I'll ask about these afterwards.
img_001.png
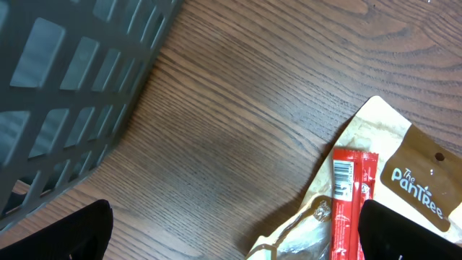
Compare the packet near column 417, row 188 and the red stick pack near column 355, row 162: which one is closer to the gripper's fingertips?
red stick pack
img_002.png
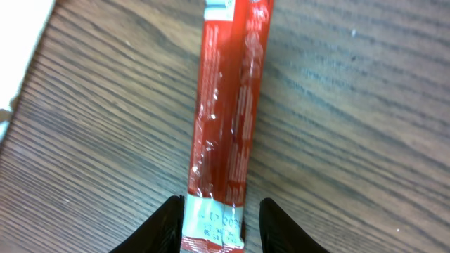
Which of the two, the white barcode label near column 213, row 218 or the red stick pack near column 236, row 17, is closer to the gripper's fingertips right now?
white barcode label
